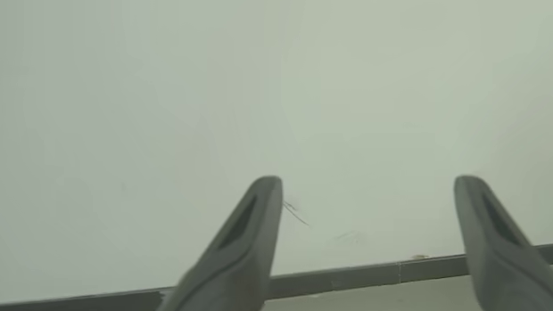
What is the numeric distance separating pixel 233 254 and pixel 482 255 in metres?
0.05

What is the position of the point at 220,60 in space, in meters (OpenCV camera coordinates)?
(-0.059, -0.104, 0.495)

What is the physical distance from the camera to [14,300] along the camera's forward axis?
723 mm

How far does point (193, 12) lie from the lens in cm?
46.7

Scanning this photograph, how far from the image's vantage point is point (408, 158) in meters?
0.55

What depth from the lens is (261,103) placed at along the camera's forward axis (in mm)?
522

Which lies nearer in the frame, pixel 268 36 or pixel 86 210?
pixel 268 36

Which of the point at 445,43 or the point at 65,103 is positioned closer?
the point at 445,43

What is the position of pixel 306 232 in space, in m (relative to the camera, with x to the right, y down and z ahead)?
(0.045, 0.110, 0.630)

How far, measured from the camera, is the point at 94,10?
474mm

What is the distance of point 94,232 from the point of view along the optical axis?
0.64 meters

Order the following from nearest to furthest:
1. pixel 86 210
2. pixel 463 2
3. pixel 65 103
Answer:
pixel 463 2
pixel 65 103
pixel 86 210

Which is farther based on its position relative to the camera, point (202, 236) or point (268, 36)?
point (202, 236)

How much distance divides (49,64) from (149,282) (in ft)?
1.12

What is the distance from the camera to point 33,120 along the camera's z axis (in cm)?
55.2

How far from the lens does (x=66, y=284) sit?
0.70 metres

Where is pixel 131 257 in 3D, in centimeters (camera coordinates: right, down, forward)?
(-19.5, 14.2, 66.7)

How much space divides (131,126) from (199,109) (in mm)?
82

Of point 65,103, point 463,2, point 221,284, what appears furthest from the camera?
point 65,103

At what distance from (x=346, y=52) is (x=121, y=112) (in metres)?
0.27

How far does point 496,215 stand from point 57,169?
23.24 inches

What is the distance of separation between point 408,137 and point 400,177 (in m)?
0.07

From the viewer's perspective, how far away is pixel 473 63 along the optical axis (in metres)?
0.47
